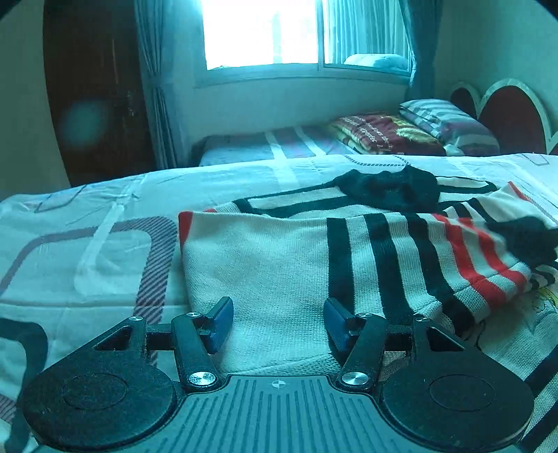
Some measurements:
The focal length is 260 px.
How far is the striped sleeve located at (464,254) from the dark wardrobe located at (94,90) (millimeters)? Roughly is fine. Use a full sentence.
Taking depth into account, the striped sleeve located at (464,254) and the dark wardrobe located at (94,90) are 2086 millimetres apart.
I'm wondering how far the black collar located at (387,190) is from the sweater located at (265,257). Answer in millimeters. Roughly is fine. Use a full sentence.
The actual distance between the sweater located at (265,257) and the black collar located at (387,190) is close to 184 millimetres.
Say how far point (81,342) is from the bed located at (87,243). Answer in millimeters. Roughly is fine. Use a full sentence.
Measured point to point, point (81,342) and the bed located at (87,243) are 133 millimetres apart.
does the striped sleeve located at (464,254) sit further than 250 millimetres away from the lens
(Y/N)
N
